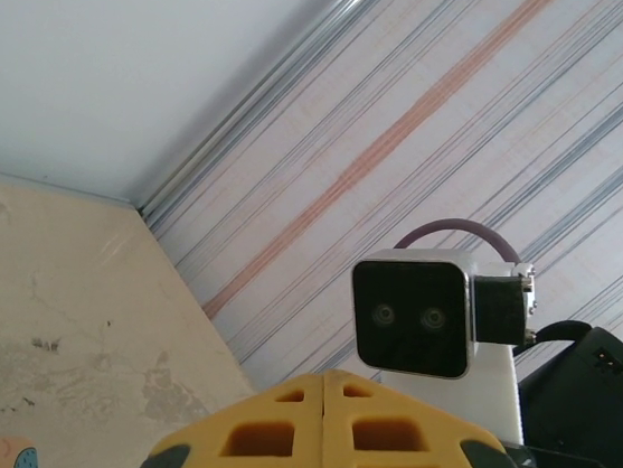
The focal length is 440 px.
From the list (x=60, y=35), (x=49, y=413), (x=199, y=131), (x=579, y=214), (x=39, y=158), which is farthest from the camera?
(x=199, y=131)

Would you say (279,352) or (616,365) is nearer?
(616,365)

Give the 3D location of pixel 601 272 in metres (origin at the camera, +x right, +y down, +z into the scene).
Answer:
(0.437, 0.058, 0.648)

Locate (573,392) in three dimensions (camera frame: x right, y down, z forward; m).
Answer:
(0.117, 0.071, 0.193)

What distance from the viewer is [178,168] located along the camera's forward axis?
909 mm

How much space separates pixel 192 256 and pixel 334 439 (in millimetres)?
862

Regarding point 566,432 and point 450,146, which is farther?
point 450,146

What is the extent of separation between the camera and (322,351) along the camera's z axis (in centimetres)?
77.8

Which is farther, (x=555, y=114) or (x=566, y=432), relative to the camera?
(x=555, y=114)

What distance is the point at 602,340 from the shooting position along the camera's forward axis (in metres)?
0.203

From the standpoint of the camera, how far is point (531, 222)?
27.09 inches

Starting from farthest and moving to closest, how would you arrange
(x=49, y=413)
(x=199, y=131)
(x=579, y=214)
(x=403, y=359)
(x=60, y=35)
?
(x=199, y=131) > (x=579, y=214) > (x=60, y=35) > (x=49, y=413) > (x=403, y=359)

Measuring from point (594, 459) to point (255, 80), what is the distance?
0.840 m

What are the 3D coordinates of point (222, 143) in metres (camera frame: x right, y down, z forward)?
(-0.181, -0.182, 0.889)

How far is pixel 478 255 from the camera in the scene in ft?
2.324

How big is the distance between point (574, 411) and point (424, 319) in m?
0.100

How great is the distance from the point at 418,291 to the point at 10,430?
0.414m

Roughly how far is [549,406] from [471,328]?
0.090 meters

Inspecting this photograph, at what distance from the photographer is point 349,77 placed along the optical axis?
32.19 inches

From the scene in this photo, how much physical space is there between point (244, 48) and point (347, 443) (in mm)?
867

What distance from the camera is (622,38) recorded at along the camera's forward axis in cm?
67.1

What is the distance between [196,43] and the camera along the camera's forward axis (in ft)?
2.471

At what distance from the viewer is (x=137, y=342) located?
59.3 centimetres
